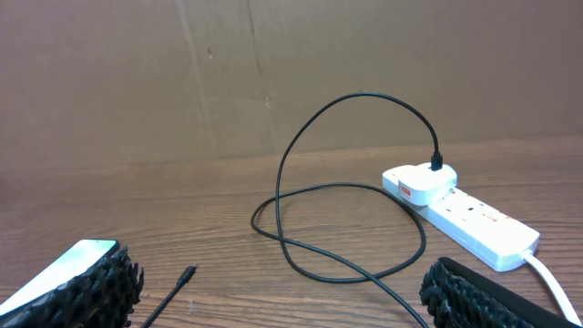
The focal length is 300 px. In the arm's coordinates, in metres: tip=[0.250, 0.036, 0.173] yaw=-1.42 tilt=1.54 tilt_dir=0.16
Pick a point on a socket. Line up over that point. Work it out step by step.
Socket: at (465, 216)
Spot straight below the gripper: below the picture
Error right in the picture ≈ 0.181 m
Error up in the picture ≈ 0.212 m
Picture right, in the arm's axes = (cos(yaw), sin(yaw)) = (cos(-1.42), sin(-1.42)) = (0.150, -0.989)
Picture up, in the arm's axes = (-sin(yaw), cos(yaw)) = (0.989, 0.150)
Move = error right × picture right + error up × picture up = 0.181 × (0.150, -0.989) + 0.212 × (0.989, 0.150) = (0.237, -0.147) m
Target = tip + move = (0.250, 0.036) + (0.237, -0.147) = (0.487, -0.111) m
Distance to move = √(0.237² + (-0.147)²) = 0.279 m
Lined up to begin with (within 0.02 m)? 0.279 ≥ 0.02, so no
